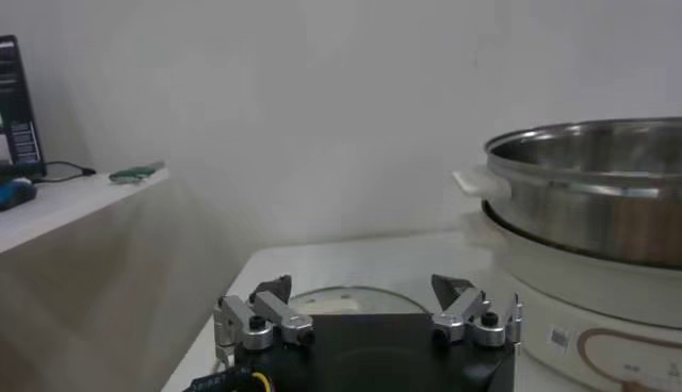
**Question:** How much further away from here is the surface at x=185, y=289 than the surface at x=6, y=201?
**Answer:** 38.0 centimetres

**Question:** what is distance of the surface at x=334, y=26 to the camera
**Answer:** 63.0 centimetres

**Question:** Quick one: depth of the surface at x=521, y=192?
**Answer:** 32.8 centimetres

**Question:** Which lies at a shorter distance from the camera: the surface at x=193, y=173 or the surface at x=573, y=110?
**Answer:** the surface at x=573, y=110

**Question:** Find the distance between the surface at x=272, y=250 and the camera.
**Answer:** 73.2 centimetres

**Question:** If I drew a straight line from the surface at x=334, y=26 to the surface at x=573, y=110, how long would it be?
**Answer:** 46.5 centimetres

